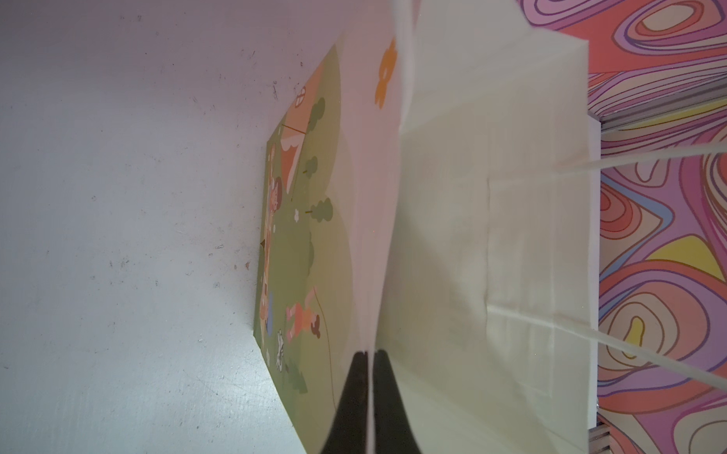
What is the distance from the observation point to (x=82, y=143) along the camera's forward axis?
0.795 ft

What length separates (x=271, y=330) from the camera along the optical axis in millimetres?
216

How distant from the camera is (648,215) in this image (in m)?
0.64

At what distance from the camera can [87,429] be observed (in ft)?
0.80

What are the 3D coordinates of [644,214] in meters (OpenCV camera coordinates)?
(0.692, -0.030, 0.642)

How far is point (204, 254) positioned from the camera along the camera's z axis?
28.4cm

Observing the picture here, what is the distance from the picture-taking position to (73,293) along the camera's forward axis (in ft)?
0.79

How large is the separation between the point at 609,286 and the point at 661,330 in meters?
0.12

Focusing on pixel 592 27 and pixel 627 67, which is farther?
pixel 627 67

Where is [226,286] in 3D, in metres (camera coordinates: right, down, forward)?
(-0.152, 0.062, 0.293)

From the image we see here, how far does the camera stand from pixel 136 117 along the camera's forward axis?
0.26 metres

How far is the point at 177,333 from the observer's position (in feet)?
0.89

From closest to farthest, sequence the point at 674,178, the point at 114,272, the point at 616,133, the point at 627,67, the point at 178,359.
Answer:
the point at 114,272
the point at 178,359
the point at 627,67
the point at 674,178
the point at 616,133

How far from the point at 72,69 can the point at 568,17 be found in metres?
0.70

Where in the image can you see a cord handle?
(676, 366)

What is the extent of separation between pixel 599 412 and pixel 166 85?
1.06m

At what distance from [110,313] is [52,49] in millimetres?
232

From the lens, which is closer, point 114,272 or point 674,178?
point 114,272
